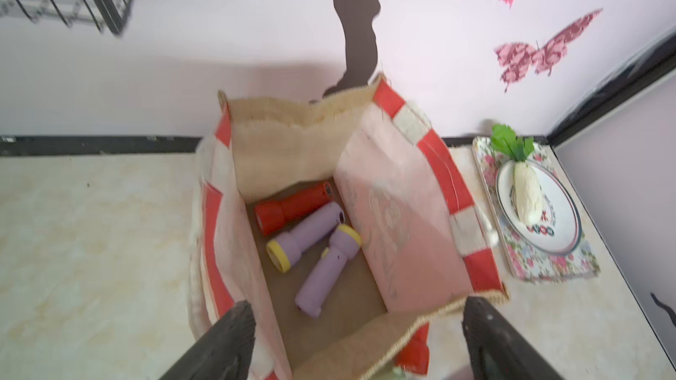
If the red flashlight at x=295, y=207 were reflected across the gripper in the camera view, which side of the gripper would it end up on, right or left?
Right.
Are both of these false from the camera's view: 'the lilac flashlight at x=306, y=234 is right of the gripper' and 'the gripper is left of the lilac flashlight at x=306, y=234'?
Yes.
